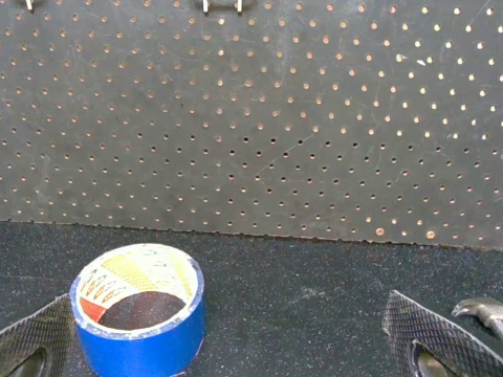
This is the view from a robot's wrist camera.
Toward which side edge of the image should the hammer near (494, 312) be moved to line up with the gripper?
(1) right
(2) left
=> 2
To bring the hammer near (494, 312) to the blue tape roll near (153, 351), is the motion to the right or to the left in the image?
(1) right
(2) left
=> 2
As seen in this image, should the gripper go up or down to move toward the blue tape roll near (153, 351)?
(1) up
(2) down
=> 2
